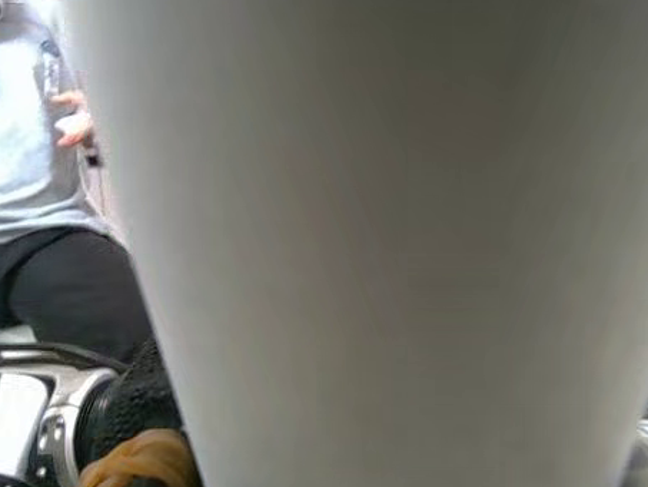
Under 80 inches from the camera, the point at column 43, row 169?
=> yes
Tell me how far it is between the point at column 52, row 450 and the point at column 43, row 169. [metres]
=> Just about 0.786 metres.
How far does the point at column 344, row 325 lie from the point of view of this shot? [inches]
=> Depth: 1.8 inches.
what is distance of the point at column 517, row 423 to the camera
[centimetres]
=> Somewhere near 5.5 centimetres.
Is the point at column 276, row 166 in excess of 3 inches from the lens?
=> no
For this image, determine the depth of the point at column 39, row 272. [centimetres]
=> That's 89.7 centimetres.
